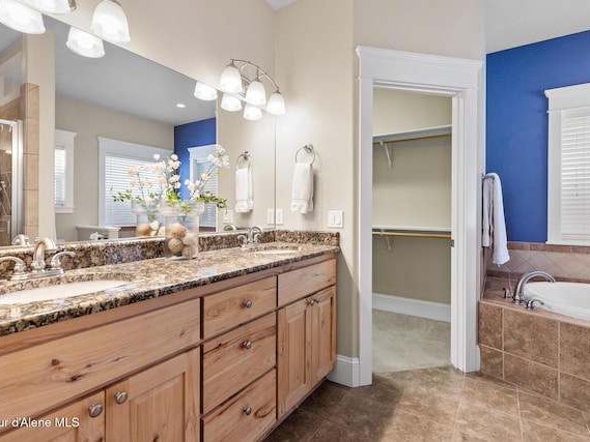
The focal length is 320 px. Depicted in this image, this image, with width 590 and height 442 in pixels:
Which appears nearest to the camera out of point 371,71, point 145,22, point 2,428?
point 2,428

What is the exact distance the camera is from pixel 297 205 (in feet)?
7.34

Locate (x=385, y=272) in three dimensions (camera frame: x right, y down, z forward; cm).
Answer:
(103, 59, 364)

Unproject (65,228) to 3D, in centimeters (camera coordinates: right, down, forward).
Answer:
(-95, 3, 137)

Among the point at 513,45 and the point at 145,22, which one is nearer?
the point at 145,22

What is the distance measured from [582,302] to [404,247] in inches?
60.0

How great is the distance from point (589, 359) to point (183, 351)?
2.18m

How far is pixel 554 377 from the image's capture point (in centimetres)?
191

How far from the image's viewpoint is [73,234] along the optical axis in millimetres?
1391

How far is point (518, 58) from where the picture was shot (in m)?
3.07

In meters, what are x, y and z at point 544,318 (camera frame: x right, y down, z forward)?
(1.56, 0.61, 1.96)

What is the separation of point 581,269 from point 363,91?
2538mm

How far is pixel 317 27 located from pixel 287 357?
2153 mm

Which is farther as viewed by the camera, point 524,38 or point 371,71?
point 524,38

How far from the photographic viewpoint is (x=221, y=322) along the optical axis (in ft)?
4.05

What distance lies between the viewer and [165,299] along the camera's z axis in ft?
3.41

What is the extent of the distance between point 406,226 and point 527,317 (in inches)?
60.6

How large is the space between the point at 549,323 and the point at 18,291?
2.63m

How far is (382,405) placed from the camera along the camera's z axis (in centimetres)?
189

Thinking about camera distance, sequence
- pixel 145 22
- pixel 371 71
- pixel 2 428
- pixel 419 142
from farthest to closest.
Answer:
pixel 419 142, pixel 371 71, pixel 145 22, pixel 2 428

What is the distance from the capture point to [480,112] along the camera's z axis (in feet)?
7.83

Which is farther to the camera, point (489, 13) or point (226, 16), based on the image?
point (489, 13)

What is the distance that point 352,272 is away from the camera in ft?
6.95
